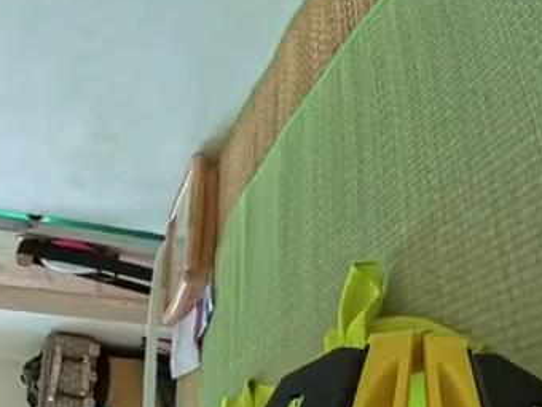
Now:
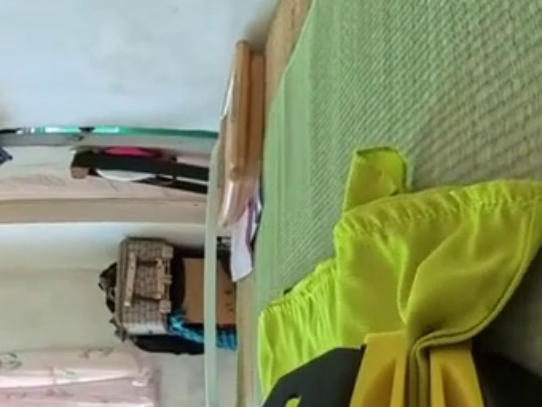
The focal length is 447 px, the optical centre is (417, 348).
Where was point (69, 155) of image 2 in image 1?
[15, 241]
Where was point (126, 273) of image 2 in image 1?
[51, 367]
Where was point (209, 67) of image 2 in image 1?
[163, 174]
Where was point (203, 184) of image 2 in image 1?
[144, 283]
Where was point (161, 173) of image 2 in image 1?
[103, 269]
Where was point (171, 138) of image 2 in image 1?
[115, 235]
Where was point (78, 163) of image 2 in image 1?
[24, 250]
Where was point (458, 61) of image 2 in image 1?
[423, 206]
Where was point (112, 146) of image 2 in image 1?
[58, 237]
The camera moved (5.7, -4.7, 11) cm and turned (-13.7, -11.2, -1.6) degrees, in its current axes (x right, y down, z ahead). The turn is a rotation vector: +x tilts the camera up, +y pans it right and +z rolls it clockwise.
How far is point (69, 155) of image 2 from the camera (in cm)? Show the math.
Match in image 1: (15, 241)
Lens distortion: too large to triangulate
Depth by eye ~ 131.4 cm
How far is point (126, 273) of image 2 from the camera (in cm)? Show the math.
Match in image 1: (51, 367)
Lens distortion: too large to triangulate
Depth by eye ~ 241.9 cm
